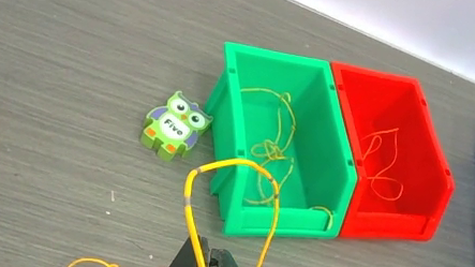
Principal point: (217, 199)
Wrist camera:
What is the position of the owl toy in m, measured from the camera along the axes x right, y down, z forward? (-0.039, -0.077, 0.465)
